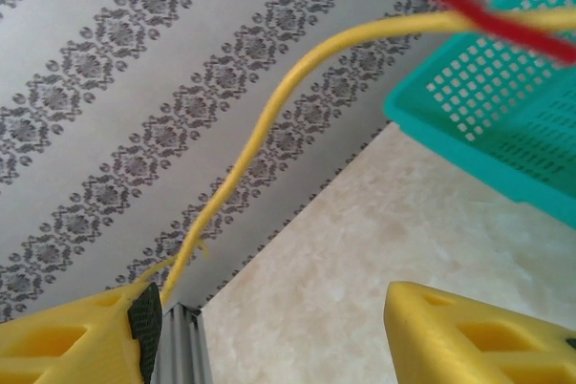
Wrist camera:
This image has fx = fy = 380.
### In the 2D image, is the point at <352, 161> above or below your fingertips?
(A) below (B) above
B

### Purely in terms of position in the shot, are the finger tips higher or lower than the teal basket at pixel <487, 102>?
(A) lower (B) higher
A

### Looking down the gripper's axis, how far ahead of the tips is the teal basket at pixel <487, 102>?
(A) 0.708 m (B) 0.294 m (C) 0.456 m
B

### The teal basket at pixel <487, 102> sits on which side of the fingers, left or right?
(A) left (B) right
B

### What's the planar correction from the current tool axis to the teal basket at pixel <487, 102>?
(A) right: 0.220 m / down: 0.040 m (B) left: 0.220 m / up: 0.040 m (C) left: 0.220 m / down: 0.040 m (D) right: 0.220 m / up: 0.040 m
A

